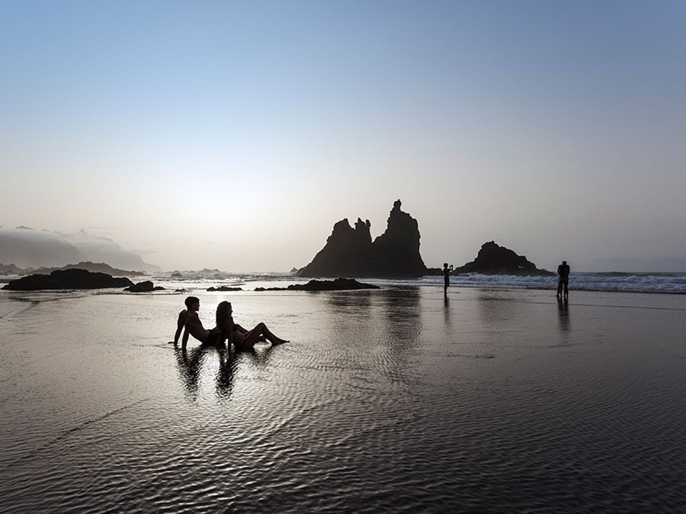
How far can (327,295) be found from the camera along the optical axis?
102ft

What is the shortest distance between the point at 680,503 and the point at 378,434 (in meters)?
2.08

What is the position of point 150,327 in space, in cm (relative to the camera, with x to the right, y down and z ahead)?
(-563, 207, 1203)

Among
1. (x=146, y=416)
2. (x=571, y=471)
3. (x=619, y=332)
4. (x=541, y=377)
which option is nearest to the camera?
(x=571, y=471)

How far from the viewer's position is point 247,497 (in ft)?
8.64

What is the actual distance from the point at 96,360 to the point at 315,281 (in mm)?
34923

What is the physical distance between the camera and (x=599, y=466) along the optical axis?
327 cm

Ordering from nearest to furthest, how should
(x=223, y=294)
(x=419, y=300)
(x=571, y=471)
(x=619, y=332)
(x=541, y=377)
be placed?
(x=571, y=471) → (x=541, y=377) → (x=619, y=332) → (x=419, y=300) → (x=223, y=294)

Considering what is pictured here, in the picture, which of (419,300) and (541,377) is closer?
(541,377)

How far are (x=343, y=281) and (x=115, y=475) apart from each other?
38559 mm

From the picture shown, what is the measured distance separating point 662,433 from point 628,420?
37 centimetres

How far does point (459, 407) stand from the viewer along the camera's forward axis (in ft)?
15.5

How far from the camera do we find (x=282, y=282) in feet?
199

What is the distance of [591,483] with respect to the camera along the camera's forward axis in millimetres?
2984

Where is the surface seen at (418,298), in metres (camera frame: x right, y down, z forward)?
(4.74, 2.71, 27.23)

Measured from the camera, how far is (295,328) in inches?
481

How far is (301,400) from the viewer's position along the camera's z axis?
4.92m

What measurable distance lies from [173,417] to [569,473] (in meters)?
3.55

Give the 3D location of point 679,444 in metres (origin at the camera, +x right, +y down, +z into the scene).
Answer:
(2.90, 1.63, 3.80)

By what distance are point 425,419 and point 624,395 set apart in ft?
9.55

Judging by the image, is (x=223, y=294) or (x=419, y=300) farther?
(x=223, y=294)

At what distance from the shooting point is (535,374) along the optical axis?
21.2 ft

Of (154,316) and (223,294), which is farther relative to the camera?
(223,294)
